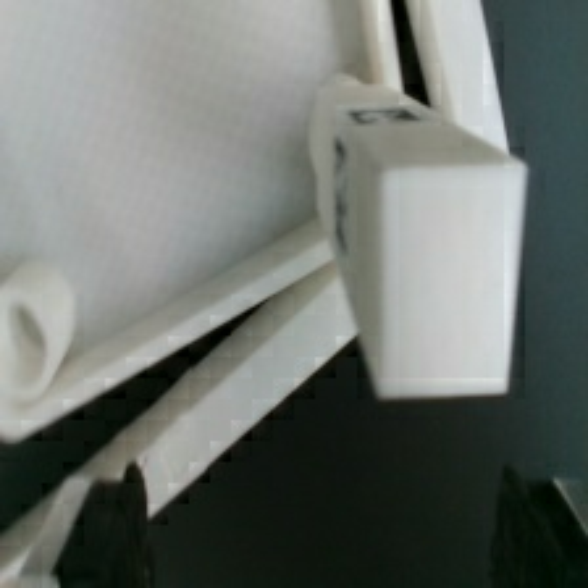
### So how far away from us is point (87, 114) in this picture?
20.0cm

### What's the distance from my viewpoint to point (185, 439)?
21.4cm

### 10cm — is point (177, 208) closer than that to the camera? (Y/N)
N

